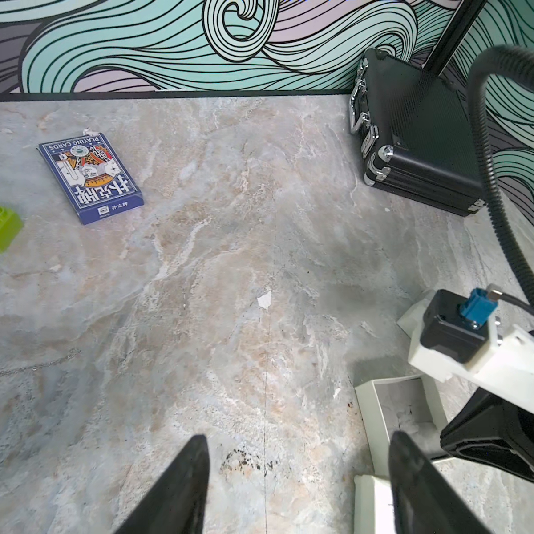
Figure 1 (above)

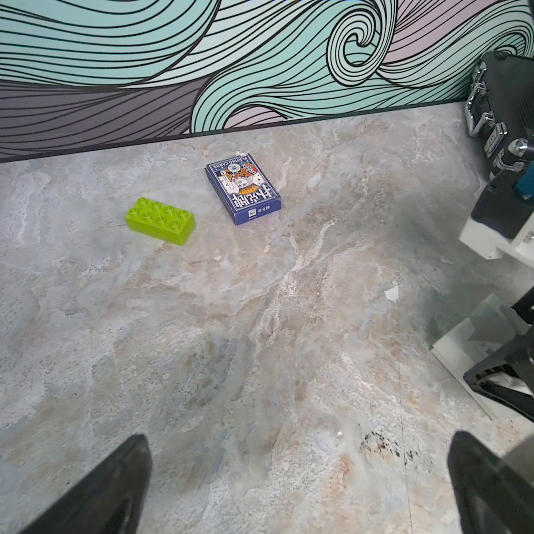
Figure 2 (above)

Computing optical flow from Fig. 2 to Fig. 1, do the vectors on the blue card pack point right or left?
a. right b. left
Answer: b. left
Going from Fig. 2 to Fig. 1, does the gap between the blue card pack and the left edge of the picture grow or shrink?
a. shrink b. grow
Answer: a. shrink
